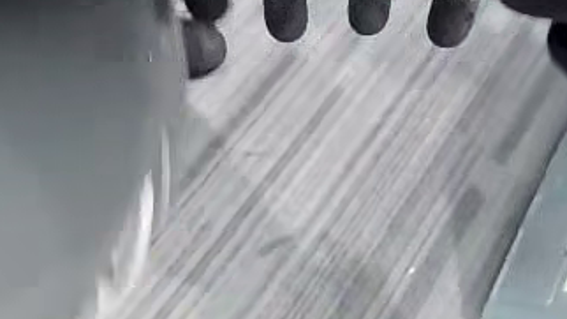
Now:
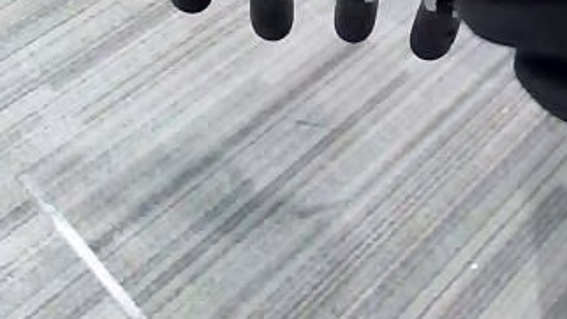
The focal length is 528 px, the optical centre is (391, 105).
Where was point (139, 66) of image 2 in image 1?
hidden
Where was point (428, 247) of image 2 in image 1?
[374, 261]
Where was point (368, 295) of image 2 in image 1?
[330, 314]
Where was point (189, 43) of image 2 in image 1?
hidden
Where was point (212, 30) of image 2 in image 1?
hidden
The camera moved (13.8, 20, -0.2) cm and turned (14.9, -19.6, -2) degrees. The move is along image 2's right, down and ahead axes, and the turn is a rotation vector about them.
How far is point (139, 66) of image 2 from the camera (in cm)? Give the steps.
Match in image 1: hidden, so can't triangulate
Estimated depth ~ 62.3 cm
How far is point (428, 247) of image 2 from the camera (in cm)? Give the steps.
Match in image 1: (374, 261)
Lens distortion: small
With the camera's turn undone = (374, 261) rotated by (-14.9, 19.6, 2) degrees = (562, 444)
Shift in y = 444 - 247 = 197 px
Pixels from centre = 444 - 105 = 339 px
Depth = (focal length * move down - pixels from centre * move ahead) / shift = (528 * 20 - 339 * (-0.2)) / 197 = (10560 - (-67.8)) / 197 = 10627.8 / 197 = 53.9 cm
